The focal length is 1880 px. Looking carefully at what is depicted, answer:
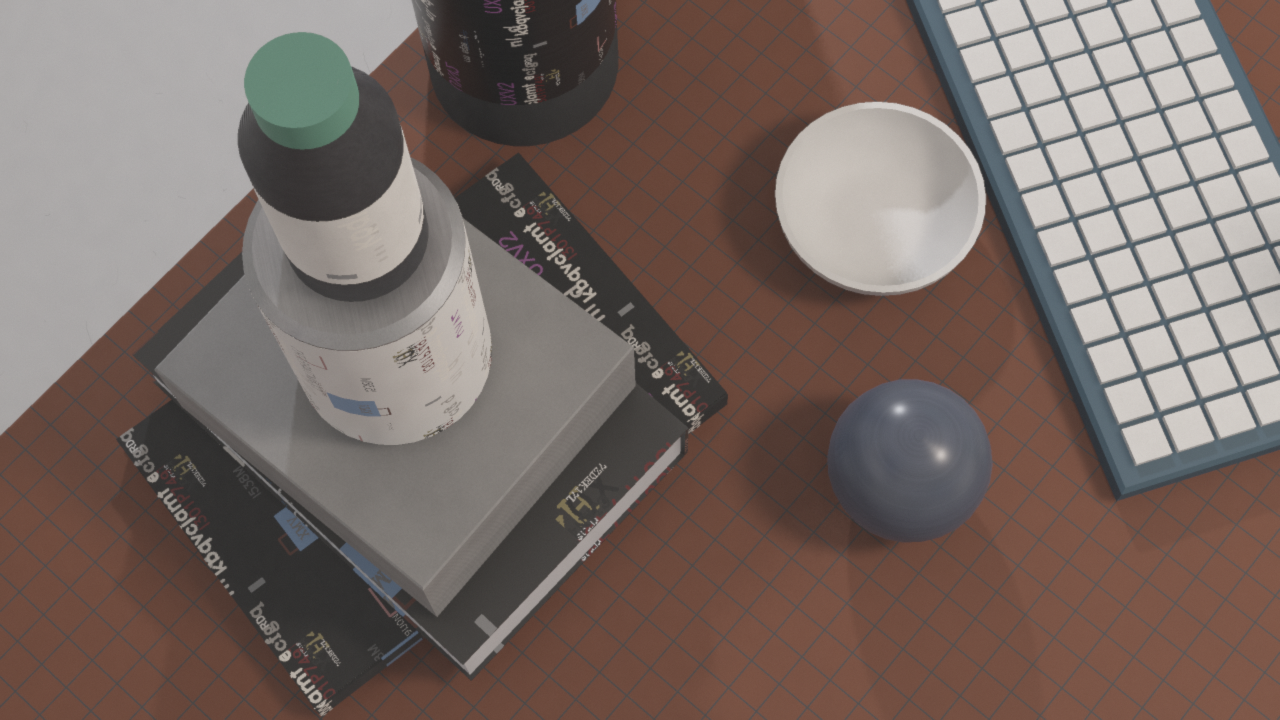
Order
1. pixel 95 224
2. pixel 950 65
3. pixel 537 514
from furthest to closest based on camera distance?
1. pixel 95 224
2. pixel 950 65
3. pixel 537 514

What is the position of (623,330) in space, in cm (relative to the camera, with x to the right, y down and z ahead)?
(-0.7, -1.3, 80.9)

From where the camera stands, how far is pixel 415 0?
781 mm

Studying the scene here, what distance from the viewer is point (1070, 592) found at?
782 mm

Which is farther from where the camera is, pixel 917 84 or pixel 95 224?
pixel 95 224

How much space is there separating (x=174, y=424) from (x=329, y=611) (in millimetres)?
107

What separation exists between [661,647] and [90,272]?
0.86 meters

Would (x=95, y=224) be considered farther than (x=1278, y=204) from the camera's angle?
Yes

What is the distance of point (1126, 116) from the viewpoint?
840 mm

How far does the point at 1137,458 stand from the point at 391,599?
12.39 inches

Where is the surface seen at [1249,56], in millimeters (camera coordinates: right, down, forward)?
(282, -140, 868)

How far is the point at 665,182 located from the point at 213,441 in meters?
0.23

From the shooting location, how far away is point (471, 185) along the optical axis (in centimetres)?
85.0

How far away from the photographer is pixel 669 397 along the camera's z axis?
0.80 m

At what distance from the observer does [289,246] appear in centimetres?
58.0

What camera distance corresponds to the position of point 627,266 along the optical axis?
2.740ft

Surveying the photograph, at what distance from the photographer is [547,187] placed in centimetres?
83.3
